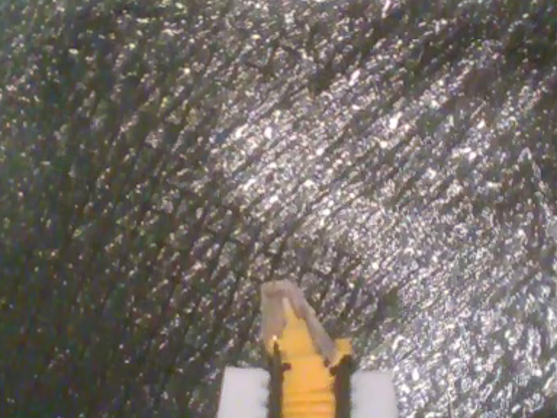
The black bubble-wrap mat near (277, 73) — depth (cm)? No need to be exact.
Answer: 28 cm
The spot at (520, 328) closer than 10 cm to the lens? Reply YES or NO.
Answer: NO
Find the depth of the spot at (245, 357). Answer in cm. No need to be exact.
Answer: 29 cm
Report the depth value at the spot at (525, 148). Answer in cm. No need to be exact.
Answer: 28 cm
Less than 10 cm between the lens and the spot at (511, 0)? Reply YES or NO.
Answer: NO
